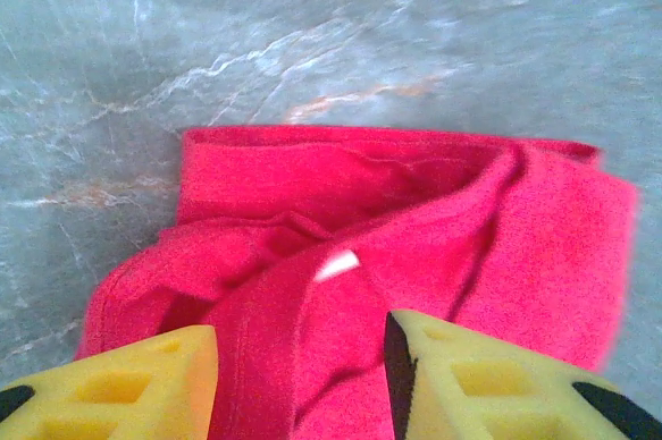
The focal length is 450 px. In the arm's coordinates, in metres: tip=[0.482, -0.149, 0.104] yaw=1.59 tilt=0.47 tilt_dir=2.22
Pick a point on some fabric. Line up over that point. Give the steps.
Fabric: at (497, 236)
Spot straight below the gripper: (226, 234)
Offset right in the image ≈ 0.104 m
Offset up in the image ≈ -0.009 m
Image right, in the arm's axes = (cos(yaw), sin(yaw)) = (cos(1.59), sin(1.59)) = (-0.019, 1.000)
Image up, in the arm's axes = (-sin(yaw), cos(yaw)) = (-1.000, -0.019)
Move = offset right * image right + offset up * image up = 0.104 * (-0.019, 1.000) + (-0.009) * (-1.000, -0.019) = (0.007, 0.104) m
New position = tip + move = (0.482, -0.149) + (0.007, 0.104) = (0.489, -0.045) m
Length of the move = sqrt(0.007^2 + 0.104^2) = 0.104 m
Already lined up (within 0.02 m)? 0.104 >= 0.02, so no
